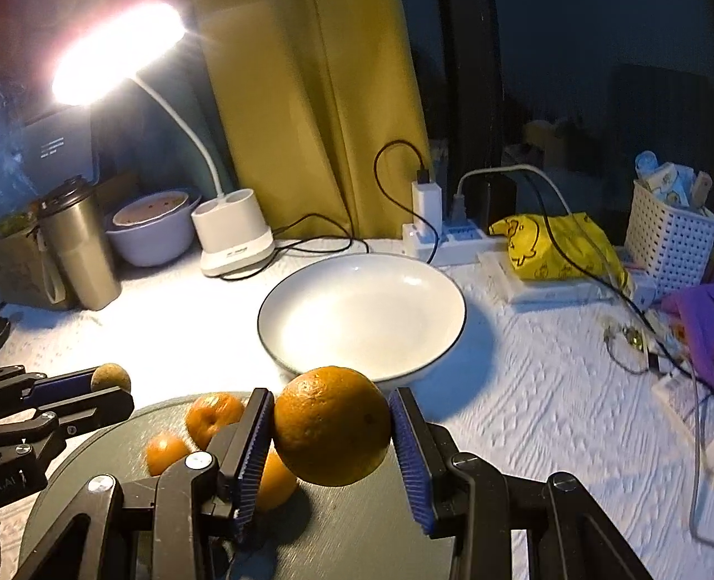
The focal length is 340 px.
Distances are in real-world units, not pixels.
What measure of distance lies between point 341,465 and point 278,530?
0.351ft

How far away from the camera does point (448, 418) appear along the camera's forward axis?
0.22 metres

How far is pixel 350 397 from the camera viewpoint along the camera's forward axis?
0.10m

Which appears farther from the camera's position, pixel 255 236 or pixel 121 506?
pixel 255 236

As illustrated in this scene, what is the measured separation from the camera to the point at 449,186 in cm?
42.0

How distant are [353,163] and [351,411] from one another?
0.35m

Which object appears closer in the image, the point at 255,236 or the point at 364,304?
the point at 364,304

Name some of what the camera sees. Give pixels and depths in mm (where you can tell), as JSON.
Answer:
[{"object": "yellow bag", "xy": [547, 249], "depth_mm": 287}, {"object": "white basket", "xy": [668, 235]}, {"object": "empty white bowl", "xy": [363, 316], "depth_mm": 314}]

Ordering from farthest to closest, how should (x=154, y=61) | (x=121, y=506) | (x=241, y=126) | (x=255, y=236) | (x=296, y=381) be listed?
1. (x=255, y=236)
2. (x=241, y=126)
3. (x=154, y=61)
4. (x=296, y=381)
5. (x=121, y=506)

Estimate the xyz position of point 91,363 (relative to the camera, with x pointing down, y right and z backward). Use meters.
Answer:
(0.075, -0.280, -0.276)

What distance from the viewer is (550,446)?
0.19 meters

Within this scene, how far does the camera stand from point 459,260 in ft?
1.26

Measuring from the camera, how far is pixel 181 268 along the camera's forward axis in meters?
0.43

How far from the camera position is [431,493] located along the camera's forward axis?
66 mm

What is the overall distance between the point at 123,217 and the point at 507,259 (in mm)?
523

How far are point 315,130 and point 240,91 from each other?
11.0 centimetres

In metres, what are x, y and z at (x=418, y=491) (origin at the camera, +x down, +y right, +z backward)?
(0.049, 0.016, -0.072)

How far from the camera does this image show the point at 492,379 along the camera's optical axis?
0.24m
